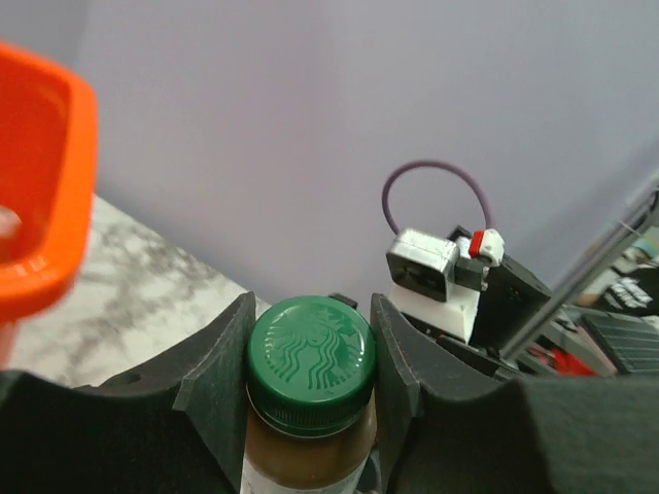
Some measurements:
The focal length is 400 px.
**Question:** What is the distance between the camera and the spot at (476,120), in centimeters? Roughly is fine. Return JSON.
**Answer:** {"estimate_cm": 70}

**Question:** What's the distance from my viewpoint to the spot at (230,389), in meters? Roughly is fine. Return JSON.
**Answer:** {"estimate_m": 0.10}

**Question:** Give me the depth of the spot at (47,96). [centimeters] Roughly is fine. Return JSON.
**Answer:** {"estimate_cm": 35}

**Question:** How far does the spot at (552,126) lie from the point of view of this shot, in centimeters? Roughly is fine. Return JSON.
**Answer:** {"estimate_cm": 67}

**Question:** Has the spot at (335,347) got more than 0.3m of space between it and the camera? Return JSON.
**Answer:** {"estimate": false}

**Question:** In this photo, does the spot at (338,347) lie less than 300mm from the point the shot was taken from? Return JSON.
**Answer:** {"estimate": true}

